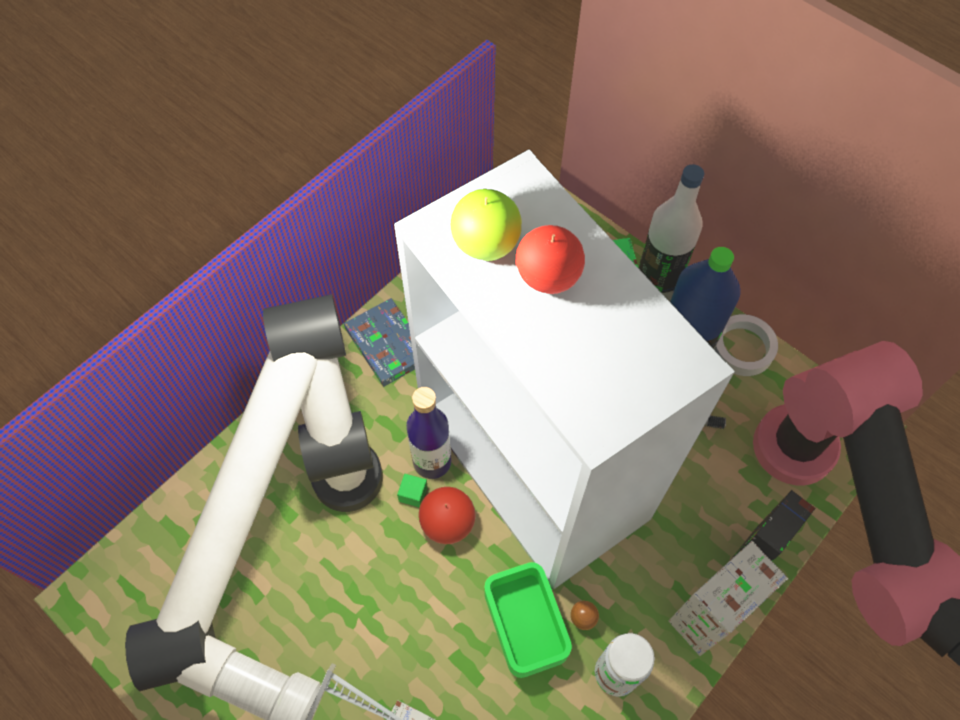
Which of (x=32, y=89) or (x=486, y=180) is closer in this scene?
(x=486, y=180)

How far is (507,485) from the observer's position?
1.351 meters

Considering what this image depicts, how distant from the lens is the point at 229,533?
3.607ft

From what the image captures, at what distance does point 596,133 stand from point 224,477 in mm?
967

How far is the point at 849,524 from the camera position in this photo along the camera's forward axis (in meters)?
2.192

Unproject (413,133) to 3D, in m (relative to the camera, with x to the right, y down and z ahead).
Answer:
(-0.109, -0.373, 1.471)

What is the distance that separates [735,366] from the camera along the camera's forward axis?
4.701ft

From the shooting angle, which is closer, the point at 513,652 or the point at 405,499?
the point at 513,652

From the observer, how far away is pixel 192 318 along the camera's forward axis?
51.85 inches

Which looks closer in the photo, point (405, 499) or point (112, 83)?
point (405, 499)

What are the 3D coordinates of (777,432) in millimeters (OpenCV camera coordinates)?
(452, 110, 1358)

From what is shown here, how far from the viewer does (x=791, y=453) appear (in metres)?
1.336

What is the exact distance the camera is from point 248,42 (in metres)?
2.939

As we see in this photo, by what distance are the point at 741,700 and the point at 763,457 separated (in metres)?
0.906

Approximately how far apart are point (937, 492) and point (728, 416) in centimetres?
113.0

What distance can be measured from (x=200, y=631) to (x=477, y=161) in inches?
39.40

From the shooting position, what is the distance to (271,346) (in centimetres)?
110.5
